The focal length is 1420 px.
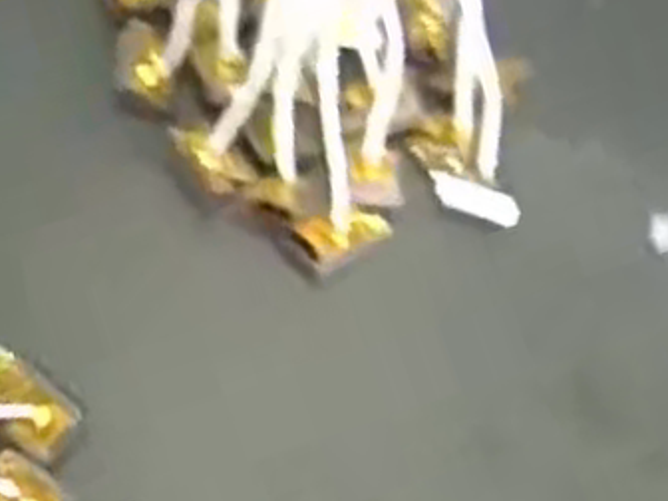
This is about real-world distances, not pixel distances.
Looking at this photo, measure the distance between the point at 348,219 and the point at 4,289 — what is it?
0.15 meters

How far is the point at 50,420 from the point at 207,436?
0.302ft

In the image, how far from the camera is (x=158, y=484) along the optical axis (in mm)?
582

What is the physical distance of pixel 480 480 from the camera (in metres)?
0.57

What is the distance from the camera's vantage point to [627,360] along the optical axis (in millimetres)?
576

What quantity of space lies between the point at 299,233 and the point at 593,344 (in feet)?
0.42

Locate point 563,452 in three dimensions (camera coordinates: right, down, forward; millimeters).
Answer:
(91, 80, 568)

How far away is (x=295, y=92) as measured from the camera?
59.1cm

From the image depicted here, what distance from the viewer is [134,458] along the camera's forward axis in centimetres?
58.7

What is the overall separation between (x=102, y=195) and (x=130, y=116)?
3.7 centimetres

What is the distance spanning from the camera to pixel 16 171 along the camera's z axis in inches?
24.55

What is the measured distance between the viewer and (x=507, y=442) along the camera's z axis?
574 millimetres

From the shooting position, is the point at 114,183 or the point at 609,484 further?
the point at 114,183

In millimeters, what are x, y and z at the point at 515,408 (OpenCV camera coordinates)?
(73, 64, 576)

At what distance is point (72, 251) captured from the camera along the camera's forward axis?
0.62m

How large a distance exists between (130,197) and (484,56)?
164 mm

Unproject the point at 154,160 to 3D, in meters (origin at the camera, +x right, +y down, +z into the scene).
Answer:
(-0.079, -0.040, 0.626)

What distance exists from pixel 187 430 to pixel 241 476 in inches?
1.19

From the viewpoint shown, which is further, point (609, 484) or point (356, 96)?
point (356, 96)

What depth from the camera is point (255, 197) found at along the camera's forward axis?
0.59 m
